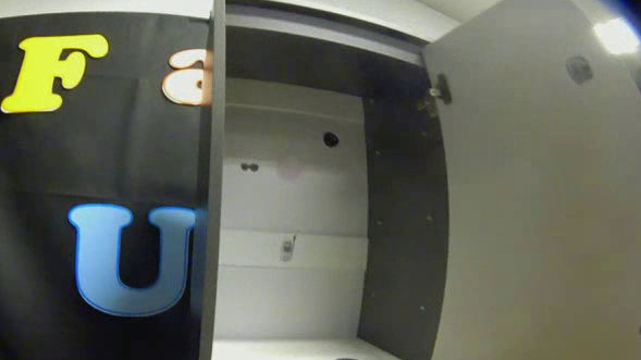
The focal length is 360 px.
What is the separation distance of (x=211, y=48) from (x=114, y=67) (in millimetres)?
571

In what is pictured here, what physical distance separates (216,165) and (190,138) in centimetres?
52.9

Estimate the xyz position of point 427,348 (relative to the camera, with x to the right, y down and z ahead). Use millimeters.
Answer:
(202, 289, 502)

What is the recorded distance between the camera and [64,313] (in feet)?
1.96

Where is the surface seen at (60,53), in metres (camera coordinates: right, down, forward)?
(-0.675, -0.469, 0.745)

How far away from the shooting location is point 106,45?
81.9 centimetres

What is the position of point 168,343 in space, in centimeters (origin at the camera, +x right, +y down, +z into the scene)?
(-34.7, 44.7, 68.9)

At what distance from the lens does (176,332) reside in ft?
2.31

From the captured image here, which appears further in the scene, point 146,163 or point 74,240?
point 146,163

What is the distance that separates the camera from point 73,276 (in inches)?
24.93

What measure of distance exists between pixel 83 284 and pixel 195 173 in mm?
422

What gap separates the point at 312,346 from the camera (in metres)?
0.61

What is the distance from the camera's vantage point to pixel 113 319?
2.135ft

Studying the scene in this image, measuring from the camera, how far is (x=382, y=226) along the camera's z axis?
2.405 ft

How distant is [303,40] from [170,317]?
73.5 cm

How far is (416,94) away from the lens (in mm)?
658

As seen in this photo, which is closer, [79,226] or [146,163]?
[79,226]

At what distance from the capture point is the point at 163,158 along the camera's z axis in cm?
80.6

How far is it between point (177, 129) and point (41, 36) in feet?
1.89

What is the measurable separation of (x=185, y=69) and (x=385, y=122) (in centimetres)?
56.7
